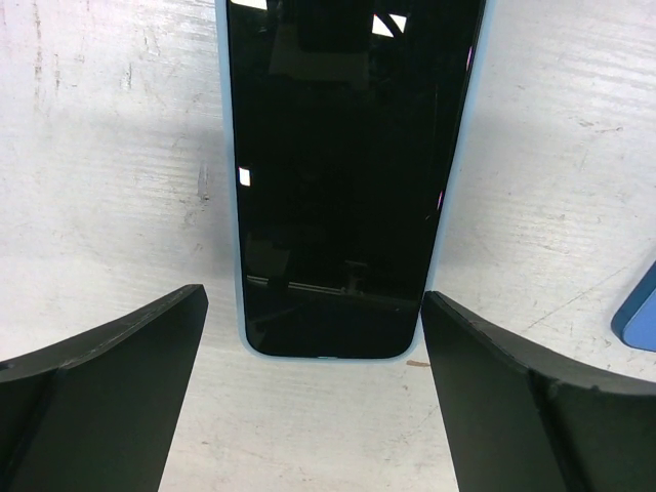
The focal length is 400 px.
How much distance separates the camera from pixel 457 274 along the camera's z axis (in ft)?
0.549

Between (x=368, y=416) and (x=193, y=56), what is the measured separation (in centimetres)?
18.3

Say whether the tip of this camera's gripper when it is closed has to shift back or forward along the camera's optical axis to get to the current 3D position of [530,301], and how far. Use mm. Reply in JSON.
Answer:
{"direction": "forward", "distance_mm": 27}

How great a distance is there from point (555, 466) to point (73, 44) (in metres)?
0.160

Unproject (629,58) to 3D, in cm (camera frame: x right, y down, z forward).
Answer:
(9.7, -6.1, 12.7)

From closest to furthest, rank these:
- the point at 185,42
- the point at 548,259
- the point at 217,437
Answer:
the point at 185,42
the point at 548,259
the point at 217,437

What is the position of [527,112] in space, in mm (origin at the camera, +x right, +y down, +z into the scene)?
(68, -47, 135)

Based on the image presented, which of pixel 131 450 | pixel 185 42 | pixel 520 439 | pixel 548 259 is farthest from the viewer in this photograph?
pixel 548 259

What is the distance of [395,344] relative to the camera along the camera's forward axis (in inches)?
6.81

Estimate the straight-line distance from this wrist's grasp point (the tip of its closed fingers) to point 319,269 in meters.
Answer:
0.011

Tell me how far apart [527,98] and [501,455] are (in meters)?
0.110

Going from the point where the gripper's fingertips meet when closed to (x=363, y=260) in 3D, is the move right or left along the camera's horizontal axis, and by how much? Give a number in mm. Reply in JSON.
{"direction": "right", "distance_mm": 19}

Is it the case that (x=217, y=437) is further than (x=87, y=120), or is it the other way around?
(x=217, y=437)

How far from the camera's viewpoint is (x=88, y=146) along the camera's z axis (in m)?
0.136

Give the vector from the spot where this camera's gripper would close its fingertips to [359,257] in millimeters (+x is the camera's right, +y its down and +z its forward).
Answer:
(18, -14, 3)

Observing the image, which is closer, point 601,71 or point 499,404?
point 499,404

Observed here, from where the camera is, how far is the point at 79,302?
6.66 inches

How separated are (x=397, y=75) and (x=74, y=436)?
121 millimetres

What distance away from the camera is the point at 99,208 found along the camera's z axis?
14.8 centimetres

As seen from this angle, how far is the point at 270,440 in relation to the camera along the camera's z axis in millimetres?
219

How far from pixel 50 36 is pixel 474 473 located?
0.170m

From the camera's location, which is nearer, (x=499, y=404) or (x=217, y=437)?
(x=499, y=404)

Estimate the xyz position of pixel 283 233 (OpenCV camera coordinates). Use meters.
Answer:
(-0.015, -0.006, 0.147)

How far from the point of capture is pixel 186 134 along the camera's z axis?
0.135 metres

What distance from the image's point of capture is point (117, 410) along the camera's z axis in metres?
0.090

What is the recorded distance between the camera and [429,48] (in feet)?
0.386
